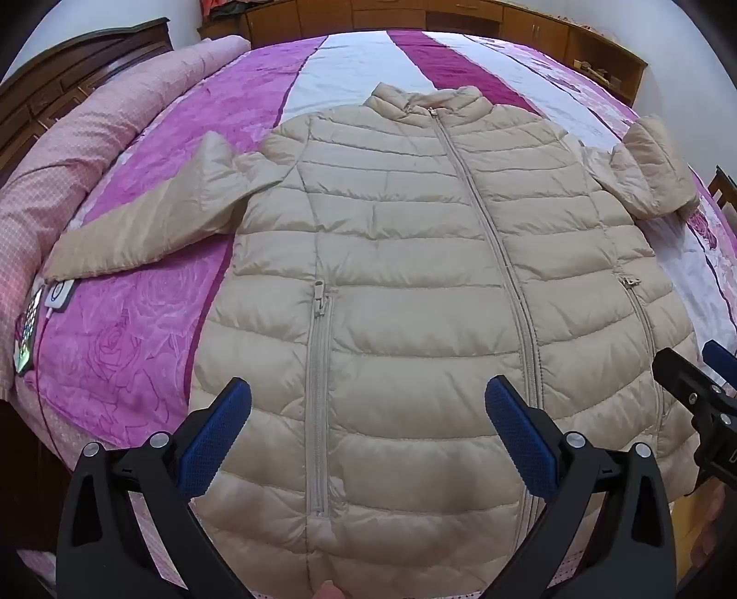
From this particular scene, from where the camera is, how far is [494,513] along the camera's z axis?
115 mm

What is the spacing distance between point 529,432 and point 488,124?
14.89 inches

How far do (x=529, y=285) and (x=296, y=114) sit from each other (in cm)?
43.1

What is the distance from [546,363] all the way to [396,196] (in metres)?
0.180

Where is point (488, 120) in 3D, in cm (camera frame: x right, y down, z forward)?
(16.5, -24.5, 30.2)

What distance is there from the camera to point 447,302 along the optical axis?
17.4 centimetres

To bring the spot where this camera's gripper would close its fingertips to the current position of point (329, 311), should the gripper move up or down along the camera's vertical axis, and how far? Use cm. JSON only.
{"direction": "up", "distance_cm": 2.8}

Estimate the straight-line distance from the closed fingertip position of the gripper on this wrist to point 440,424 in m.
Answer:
0.053

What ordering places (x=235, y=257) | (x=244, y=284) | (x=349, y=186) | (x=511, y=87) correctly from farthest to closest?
(x=511, y=87) > (x=349, y=186) > (x=235, y=257) > (x=244, y=284)

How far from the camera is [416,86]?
1.349 feet

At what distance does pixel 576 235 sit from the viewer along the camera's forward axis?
19.7 centimetres

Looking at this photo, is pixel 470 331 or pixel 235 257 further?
pixel 235 257

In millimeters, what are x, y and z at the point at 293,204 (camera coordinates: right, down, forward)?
(-64, -85, 234)

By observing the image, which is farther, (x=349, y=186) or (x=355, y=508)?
(x=349, y=186)

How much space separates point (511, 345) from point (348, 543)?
0.154m

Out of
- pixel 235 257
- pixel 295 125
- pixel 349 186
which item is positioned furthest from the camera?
pixel 295 125

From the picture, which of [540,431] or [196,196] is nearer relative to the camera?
[540,431]

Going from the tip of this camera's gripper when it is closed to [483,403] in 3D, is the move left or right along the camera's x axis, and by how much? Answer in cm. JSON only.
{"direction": "right", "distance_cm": 6.6}

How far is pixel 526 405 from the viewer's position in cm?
7.9

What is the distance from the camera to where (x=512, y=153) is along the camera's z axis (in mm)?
267

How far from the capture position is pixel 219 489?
0.421ft

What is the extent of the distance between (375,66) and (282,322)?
65.3 centimetres

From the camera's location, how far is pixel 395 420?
14.6 cm

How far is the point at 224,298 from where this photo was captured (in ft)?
0.617

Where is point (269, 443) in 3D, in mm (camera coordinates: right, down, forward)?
(-57, 83, 145)

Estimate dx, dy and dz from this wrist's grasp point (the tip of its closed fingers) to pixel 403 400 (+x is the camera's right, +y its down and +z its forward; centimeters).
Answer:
(2.1, 1.9, 1.8)

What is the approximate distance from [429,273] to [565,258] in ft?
0.383
